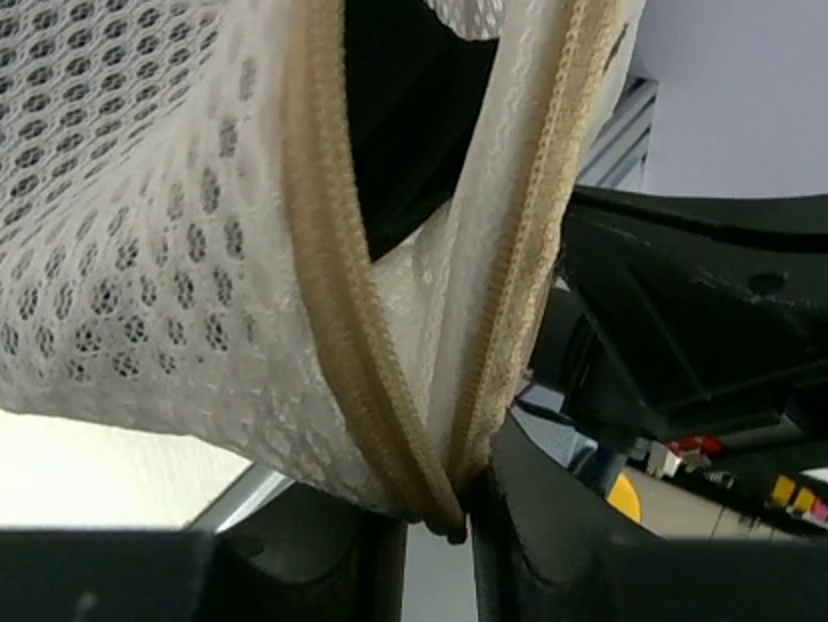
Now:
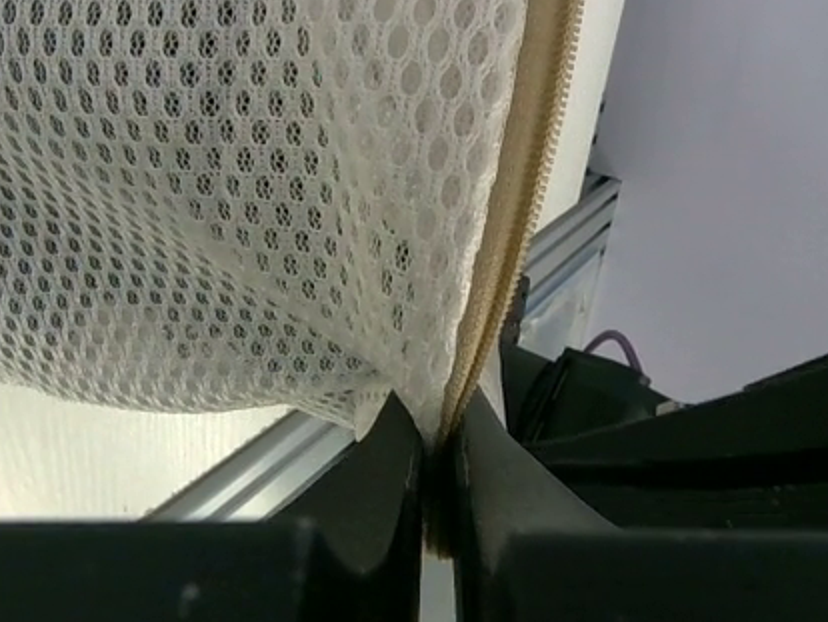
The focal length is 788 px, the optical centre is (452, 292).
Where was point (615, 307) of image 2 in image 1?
hidden
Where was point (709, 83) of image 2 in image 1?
out of view
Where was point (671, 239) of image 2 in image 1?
[716, 139]
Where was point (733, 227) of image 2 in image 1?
[782, 120]
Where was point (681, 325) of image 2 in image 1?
hidden
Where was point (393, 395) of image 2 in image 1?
on the gripper
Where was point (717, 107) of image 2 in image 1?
out of view
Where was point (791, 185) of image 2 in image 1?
out of view
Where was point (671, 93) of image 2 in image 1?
out of view
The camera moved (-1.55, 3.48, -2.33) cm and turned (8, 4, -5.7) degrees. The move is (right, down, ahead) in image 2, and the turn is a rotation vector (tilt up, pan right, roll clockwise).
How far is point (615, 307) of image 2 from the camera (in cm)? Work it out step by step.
Match in image 1: hidden, so can't triangulate
Estimated depth ≈ 80.3 cm
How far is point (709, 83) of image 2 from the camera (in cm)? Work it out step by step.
Match in image 1: out of view, so can't triangulate
Estimated depth ≈ 66.6 cm
